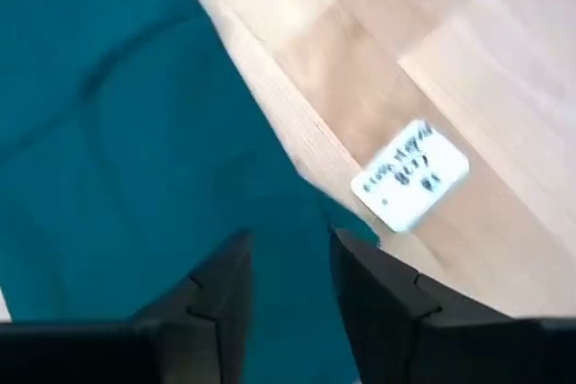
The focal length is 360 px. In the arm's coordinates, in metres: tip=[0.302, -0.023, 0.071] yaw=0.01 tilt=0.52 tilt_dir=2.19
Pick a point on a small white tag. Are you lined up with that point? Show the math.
Small white tag: at (414, 170)
Where the gripper would land: (333, 229)
Offset right in the picture ≈ 0.040 m
Offset up in the picture ≈ 0.031 m
Picture right, in the arm's axes = (cos(yaw), sin(yaw)) = (cos(0.01), sin(0.01)) = (1.000, 0.010)
Picture up, in the arm's axes = (-sin(yaw), cos(yaw)) = (-0.010, 1.000)
Move = offset right · picture right + offset up · picture up = 0.040 · (1.000, 0.010) + 0.031 · (-0.010, 1.000) = (0.040, 0.031) m
Target = tip + move = (0.302, -0.023) + (0.040, 0.031) = (0.342, 0.008) m
Length of the move = √(0.040² + 0.031²) = 0.051 m
Lined up (within 0.02 m)? 0.051 ≥ 0.02, so no
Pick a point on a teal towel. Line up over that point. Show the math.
Teal towel: at (125, 159)
Where the gripper would land: (333, 229)
Offset right in the picture ≈ -0.129 m
Offset up in the picture ≈ 0.040 m
Picture right, in the arm's axes = (cos(yaw), sin(yaw)) = (cos(0.01), sin(0.01)) = (1.000, 0.010)
Picture up, in the arm's axes = (-sin(yaw), cos(yaw)) = (-0.010, 1.000)
Move = offset right · picture right + offset up · picture up = -0.129 · (1.000, 0.010) + 0.040 · (-0.010, 1.000) = (-0.129, 0.039) m
Target = tip + move = (0.302, -0.023) + (-0.129, 0.039) = (0.173, 0.016) m
Length of the move = √((-0.129)² + 0.039²) = 0.135 m
Lined up before the move (within 0.02 m)? 0.135 ≥ 0.02, so no
